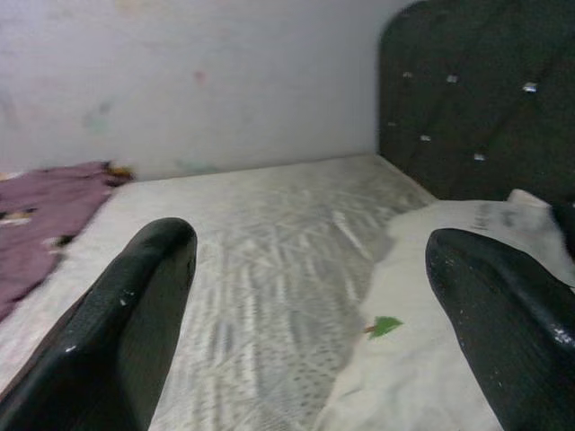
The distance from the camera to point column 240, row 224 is 1060 millimeters.
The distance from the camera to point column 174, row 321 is 89 millimeters.
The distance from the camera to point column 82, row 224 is 1140 millimeters.
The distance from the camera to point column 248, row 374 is 579 millimeters.
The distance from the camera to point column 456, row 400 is 365 millimeters.
